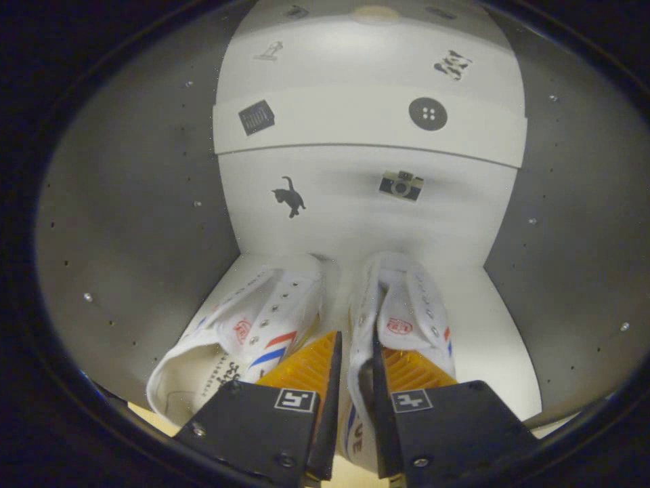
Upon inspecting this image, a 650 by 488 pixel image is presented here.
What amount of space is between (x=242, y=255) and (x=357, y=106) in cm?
24.9

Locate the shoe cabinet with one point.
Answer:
(137,223)

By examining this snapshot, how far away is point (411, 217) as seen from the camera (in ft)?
0.737

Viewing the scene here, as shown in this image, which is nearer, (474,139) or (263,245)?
(474,139)

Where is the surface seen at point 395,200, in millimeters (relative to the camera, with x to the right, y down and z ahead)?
(73, -53, 218)

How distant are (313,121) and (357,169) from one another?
73 mm

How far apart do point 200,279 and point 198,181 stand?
0.378 feet

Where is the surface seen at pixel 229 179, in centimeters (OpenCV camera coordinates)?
(-11.4, -8.5, 22.8)

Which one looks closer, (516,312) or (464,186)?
(516,312)

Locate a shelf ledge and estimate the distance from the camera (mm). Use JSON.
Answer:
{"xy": [368, 129], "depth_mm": 180}

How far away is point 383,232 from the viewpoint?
240 mm

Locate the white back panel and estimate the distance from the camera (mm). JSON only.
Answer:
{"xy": [368, 202], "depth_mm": 225}

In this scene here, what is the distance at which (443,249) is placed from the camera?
0.238m

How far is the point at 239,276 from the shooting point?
24.6 centimetres

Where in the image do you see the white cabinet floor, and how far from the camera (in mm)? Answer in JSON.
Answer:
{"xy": [497, 338], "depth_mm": 134}

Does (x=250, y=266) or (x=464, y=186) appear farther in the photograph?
(x=250, y=266)

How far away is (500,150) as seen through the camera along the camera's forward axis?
15.5cm

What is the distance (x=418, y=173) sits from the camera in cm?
19.6

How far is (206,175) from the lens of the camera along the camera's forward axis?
7.90 inches

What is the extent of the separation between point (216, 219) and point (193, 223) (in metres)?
0.038

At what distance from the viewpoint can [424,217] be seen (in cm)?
22.2
